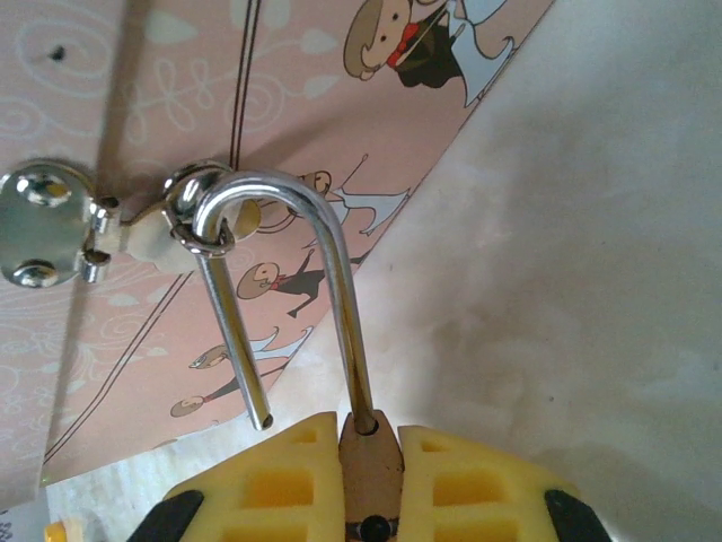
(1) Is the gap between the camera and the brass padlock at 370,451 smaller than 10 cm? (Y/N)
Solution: Y
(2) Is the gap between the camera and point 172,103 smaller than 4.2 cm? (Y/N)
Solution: N
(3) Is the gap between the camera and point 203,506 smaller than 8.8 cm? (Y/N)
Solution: Y
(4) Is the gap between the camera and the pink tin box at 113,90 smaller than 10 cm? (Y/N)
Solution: Y
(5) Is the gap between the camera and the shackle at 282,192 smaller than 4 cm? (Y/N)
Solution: N
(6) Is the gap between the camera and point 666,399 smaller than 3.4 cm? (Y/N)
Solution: N
